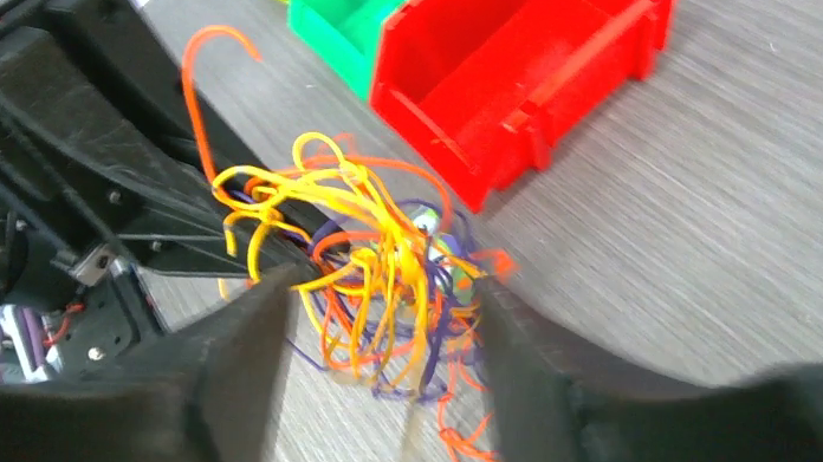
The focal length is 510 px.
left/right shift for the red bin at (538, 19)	Right 11 centimeters.
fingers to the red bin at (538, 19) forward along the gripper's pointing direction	27 centimeters.
